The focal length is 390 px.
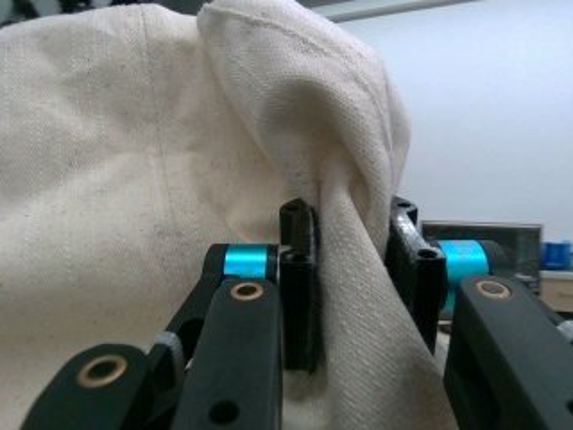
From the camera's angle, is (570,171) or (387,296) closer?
(387,296)

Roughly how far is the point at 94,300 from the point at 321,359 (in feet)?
0.370

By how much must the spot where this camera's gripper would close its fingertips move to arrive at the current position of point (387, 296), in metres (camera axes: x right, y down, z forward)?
(0.008, 0.009, -0.029)

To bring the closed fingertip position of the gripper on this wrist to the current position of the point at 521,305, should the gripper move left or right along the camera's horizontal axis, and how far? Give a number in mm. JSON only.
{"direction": "right", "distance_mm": 27}

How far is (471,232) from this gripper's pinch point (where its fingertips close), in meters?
1.929

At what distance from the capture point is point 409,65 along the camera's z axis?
298.1cm

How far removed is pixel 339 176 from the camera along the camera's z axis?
0.104 metres

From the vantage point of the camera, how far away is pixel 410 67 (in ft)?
9.754

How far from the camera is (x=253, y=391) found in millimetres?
51

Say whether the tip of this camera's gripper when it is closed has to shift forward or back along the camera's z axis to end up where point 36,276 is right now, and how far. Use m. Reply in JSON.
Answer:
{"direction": "forward", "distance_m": 0.047}

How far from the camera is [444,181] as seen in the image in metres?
2.880

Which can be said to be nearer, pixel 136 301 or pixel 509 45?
pixel 136 301

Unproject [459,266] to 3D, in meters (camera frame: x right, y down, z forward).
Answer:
(0.039, 0.012, 0.086)

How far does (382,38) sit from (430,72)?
485 millimetres

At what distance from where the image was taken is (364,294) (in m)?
0.084

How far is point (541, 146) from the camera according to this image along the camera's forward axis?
8.677ft

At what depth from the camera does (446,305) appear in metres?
0.086

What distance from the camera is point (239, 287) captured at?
0.073m

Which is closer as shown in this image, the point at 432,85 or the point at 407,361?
the point at 407,361

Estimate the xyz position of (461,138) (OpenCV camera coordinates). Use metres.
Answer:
(1.305, -0.568, 2.837)

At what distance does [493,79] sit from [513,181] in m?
0.758

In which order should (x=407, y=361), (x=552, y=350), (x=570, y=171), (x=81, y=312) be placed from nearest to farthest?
(x=552, y=350) → (x=407, y=361) → (x=81, y=312) → (x=570, y=171)

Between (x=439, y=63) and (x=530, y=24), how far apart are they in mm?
648

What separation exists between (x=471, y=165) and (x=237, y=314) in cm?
310.0

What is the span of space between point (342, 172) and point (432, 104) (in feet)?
10.269

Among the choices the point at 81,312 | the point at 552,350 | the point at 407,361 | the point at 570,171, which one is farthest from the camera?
the point at 570,171

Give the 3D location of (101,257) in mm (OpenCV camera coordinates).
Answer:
(-75, 17, 161)
